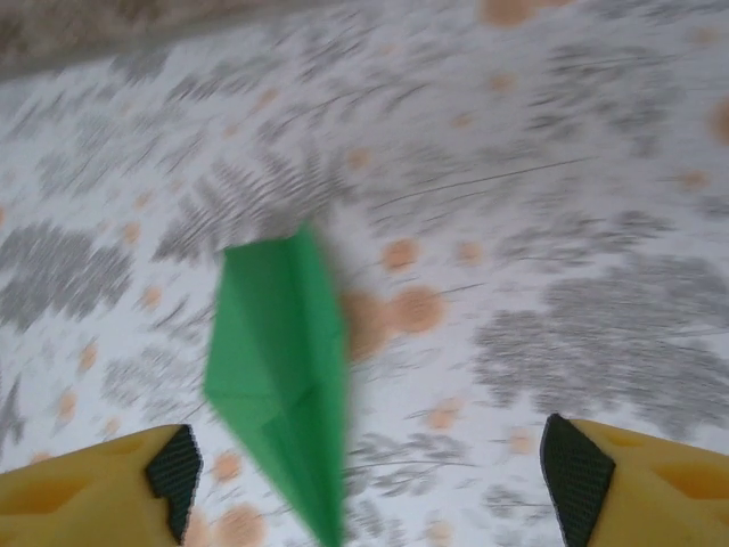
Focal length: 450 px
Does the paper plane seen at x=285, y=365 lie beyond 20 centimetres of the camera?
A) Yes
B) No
A
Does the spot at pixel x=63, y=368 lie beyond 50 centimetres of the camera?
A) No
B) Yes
A
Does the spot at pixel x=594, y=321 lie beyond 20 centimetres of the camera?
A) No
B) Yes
B
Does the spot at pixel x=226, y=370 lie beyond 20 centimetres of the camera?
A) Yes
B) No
A
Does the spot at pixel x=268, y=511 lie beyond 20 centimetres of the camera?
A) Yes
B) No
A
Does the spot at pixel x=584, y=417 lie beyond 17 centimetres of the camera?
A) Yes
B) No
A
